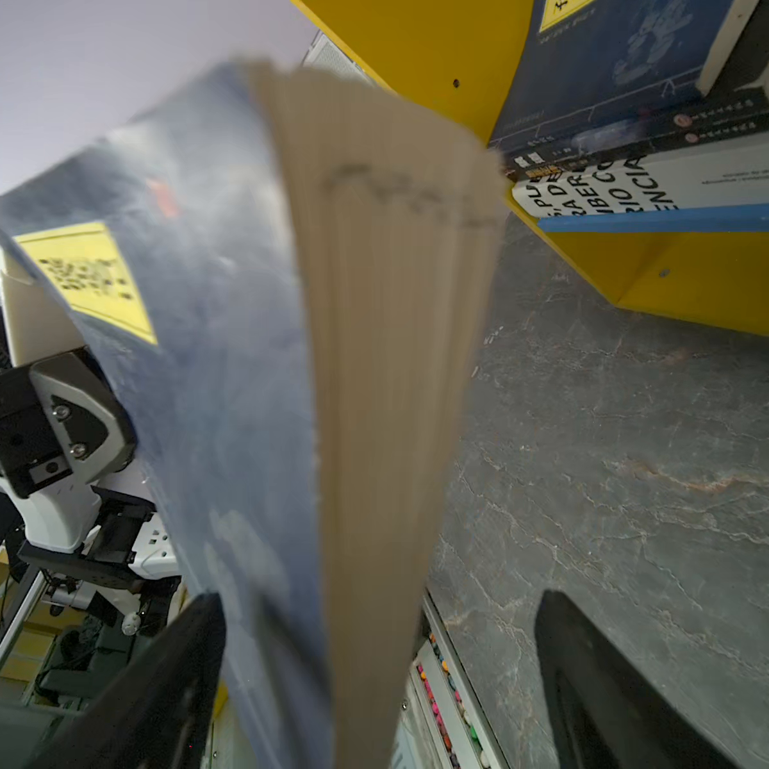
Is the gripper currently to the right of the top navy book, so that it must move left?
No
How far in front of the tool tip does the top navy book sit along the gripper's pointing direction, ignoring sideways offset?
23.4 cm in the pointing direction.
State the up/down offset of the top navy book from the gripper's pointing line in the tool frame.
Just 12.6 cm up.
